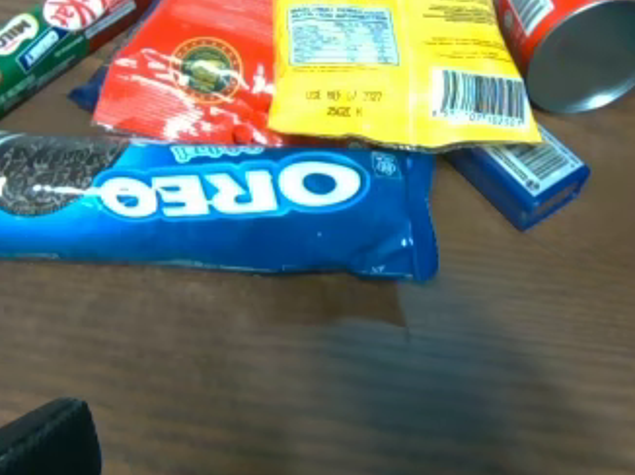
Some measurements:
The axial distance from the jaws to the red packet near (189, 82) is 7.2 inches.
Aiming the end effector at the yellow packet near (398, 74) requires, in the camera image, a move up.
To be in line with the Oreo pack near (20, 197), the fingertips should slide 4.5 inches left.
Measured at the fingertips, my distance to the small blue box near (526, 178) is 7.2 inches.
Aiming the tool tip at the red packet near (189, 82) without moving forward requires 3.1 inches left and 0.2 inches up.
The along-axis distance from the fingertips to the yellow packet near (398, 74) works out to 6.7 inches.
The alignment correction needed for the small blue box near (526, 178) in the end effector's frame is 2.4 inches right and 1.2 inches down.
